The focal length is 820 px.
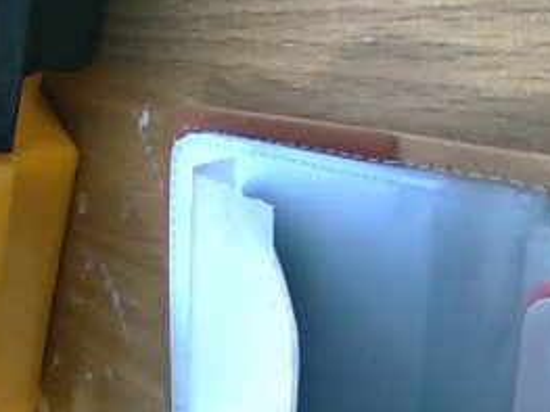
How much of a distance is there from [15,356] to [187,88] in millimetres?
105

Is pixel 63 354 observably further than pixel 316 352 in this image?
Yes

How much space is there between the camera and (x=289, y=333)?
97 millimetres

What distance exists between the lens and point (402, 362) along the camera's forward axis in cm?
9.8

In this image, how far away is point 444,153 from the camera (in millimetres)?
99

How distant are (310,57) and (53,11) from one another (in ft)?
0.25

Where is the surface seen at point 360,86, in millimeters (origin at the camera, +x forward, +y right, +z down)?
(112, 12, -16)

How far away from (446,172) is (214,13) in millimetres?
67

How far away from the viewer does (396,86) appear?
106 millimetres

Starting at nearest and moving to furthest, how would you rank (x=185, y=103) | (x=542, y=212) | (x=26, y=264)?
1. (x=542, y=212)
2. (x=185, y=103)
3. (x=26, y=264)

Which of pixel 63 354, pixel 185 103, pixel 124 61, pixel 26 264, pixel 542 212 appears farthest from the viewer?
pixel 63 354

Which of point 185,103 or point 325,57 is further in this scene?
point 185,103

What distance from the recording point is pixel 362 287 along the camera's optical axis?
10.3 centimetres

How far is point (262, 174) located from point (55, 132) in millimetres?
104

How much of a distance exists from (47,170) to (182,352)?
0.07 meters

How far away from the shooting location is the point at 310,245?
112 millimetres

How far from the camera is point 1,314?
0.674 feet

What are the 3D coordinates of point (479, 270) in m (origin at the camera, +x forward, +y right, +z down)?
(0.088, 0.022, 0.007)

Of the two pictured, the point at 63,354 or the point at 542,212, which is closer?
the point at 542,212

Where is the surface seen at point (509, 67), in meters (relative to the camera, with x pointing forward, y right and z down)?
(0.090, 0.026, -0.015)

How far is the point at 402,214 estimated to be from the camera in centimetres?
9.7

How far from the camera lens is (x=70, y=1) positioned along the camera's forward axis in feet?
0.59
